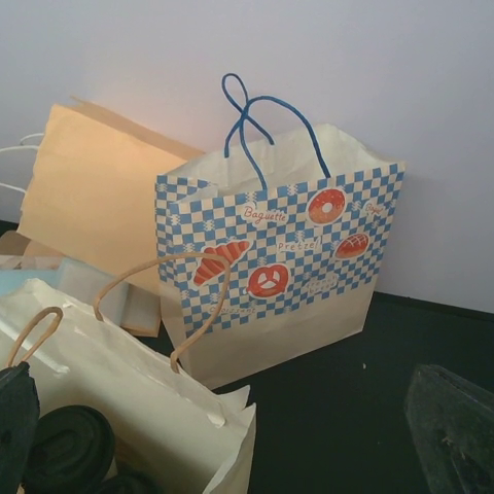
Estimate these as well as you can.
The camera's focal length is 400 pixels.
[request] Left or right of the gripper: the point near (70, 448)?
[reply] Pretty sure it's left.
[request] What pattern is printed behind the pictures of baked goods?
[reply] It is a blue and white checkered pattern.
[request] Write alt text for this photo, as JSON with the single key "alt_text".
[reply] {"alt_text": "Several paper bags on a dark surface against a pale wall, one of them decorated with bakery pictures."}
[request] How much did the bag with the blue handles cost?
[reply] The photo can't tell us what the bag cost.
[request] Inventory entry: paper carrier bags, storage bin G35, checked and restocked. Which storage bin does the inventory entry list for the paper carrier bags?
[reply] The entry lists storage bin G35.
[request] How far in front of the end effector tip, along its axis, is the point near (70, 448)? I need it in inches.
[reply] That'd be 6.8 inches.
